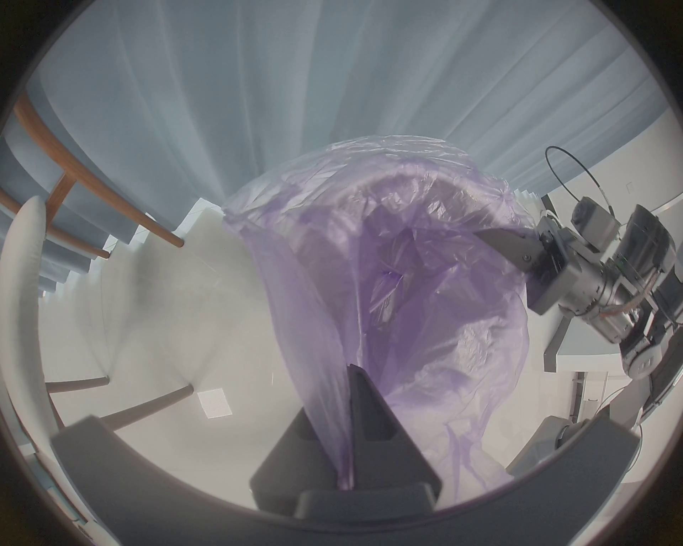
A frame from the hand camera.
The estimated depth of the surface at x=215, y=170 from the camera is 0.29 m.
The surface at x=227, y=410 has a depth from the camera of 0.38 m.
In this photo, of the surface at x=207, y=181 and the surface at x=235, y=277, the one closer to the camera is the surface at x=207, y=181.
The surface at x=207, y=181 and the surface at x=234, y=151 sit about 0.09 m from each other.
The z-distance from the camera to the surface at x=204, y=133 is 0.21 m.
A string stretched from the surface at x=366, y=125 to the surface at x=215, y=170 would measure 0.35 m.
